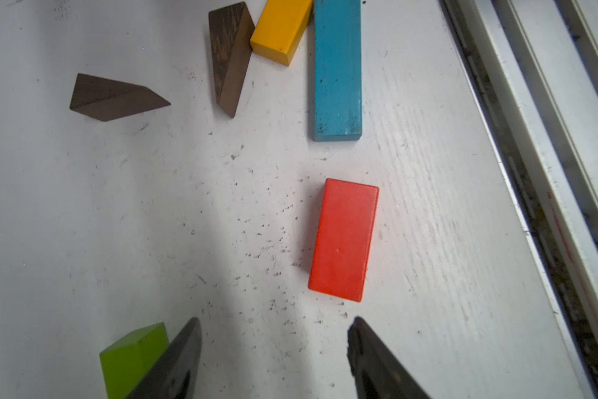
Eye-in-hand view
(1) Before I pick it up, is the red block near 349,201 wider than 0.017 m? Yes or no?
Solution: Yes.
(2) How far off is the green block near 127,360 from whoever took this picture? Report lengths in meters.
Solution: 0.156 m.
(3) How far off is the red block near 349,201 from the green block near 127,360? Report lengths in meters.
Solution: 0.167 m.
